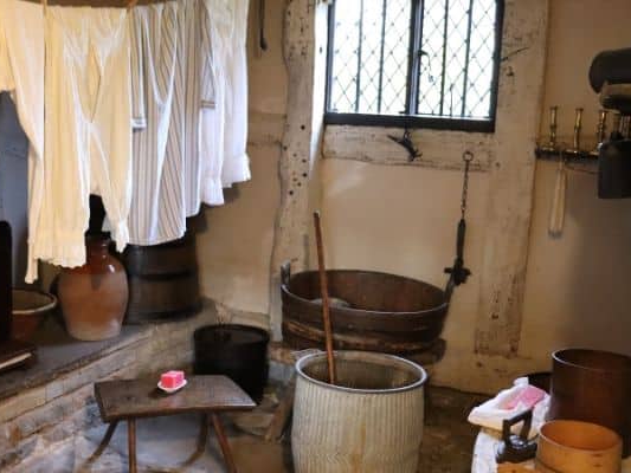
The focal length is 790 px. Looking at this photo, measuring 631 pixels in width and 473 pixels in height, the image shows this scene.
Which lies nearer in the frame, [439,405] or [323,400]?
[323,400]

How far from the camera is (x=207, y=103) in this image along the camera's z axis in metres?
3.44

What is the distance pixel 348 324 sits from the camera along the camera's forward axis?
3.18m

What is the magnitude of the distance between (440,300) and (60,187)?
1750mm

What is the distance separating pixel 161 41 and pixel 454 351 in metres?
1.97

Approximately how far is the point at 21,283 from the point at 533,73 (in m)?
2.62

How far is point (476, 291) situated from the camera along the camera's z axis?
376 cm

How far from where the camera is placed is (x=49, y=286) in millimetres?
4008

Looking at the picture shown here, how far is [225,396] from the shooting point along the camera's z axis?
298cm

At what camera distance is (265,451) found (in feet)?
11.0

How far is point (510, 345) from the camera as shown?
371 cm

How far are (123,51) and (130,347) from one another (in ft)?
4.43

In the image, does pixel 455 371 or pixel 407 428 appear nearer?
pixel 407 428

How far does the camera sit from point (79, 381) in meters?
3.29

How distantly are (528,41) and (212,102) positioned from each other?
4.54ft

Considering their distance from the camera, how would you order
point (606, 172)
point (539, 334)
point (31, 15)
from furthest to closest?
point (539, 334)
point (606, 172)
point (31, 15)

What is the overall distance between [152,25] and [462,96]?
147 cm

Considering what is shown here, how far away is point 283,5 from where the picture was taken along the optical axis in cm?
379

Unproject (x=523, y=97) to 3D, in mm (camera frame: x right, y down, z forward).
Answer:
(901, -603, 3494)

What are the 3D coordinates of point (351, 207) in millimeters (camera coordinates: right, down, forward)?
(175, -144, 3946)

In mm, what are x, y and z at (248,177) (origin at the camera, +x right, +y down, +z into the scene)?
(-326, -283, 3814)

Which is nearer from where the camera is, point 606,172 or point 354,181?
point 606,172

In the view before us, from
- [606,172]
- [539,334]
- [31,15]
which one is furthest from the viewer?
[539,334]
